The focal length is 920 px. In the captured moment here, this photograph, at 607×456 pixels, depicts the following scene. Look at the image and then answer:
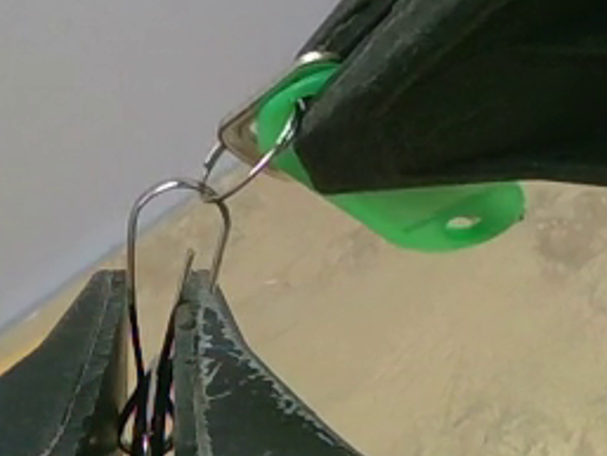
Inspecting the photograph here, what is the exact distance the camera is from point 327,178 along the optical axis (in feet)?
0.397

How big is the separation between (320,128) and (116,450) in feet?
0.146

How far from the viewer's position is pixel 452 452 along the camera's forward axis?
0.501 meters

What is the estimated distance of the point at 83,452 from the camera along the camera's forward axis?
0.254 feet

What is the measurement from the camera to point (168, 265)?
0.702 metres

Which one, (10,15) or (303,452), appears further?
(10,15)

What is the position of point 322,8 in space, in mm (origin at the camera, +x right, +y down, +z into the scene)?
(17, -212, 877)

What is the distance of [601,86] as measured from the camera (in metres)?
0.105

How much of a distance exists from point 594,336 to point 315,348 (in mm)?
163

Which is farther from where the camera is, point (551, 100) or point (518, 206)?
point (518, 206)

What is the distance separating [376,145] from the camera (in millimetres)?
114

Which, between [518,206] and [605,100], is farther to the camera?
[518,206]

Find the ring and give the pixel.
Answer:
(133, 244)

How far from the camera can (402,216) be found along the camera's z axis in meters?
0.138

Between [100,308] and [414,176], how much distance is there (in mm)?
44

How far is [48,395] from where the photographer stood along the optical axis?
0.092 metres

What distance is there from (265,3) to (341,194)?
72.4 cm

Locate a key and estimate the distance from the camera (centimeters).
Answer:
(433, 206), 13.8 centimeters

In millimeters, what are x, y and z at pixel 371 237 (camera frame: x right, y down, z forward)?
(47, 6, 673)
